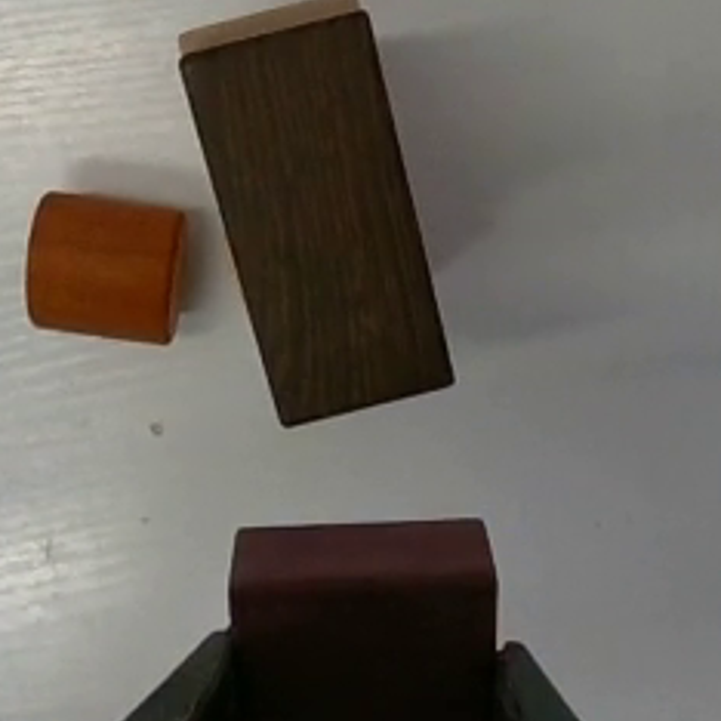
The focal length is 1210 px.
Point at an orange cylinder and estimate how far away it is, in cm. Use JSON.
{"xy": [109, 266], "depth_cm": 24.9}
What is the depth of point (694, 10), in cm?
26.9
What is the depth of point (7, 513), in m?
0.291
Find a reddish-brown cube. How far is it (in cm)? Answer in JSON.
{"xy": [362, 645], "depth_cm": 13.3}
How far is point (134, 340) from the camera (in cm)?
26.2
